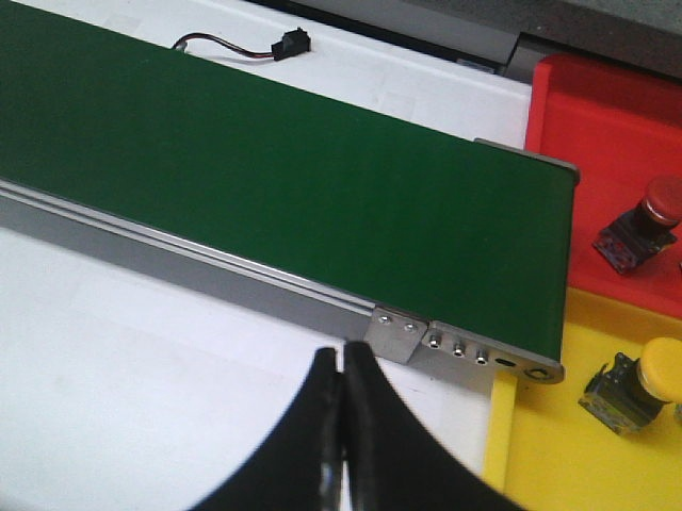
Let me know how far beyond point (47, 220) point (383, 63) sits along the viewing direction. No need to be exact. Reply in plain English.
Answer: The range offset of point (383, 63) beyond point (47, 220) is 5 in.
Does point (653, 129) lie farther from the camera than point (483, 405)? Yes or no?
Answer: Yes.
what is distance of point (87, 36) to the camera
No need to be exact. Reply in plain English.
Answer: The scene depth at point (87, 36) is 16 in.
Could you figure out which of point (34, 169) and point (453, 131) is farther away? Reply in plain English.
Answer: Of the two, point (34, 169) and point (453, 131), the farther is point (453, 131).
